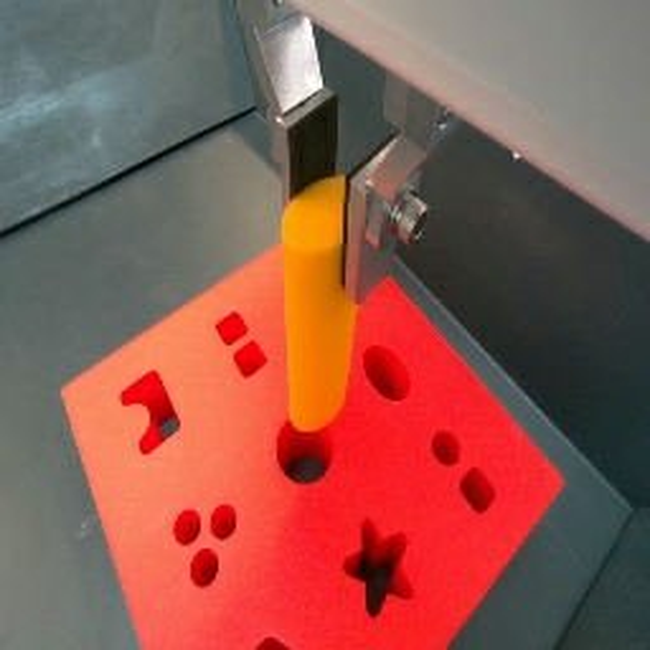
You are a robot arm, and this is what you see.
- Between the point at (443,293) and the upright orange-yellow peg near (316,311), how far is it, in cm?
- They're about 23.3 centimetres apart.
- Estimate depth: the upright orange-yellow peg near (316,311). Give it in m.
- Estimated at 0.156 metres.
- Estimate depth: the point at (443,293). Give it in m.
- Looks like 0.359 metres.
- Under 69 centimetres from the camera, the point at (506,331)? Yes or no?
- yes
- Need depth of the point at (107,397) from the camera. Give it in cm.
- It's roughly 25.8 centimetres from the lens.
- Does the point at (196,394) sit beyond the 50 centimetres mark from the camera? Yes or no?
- no
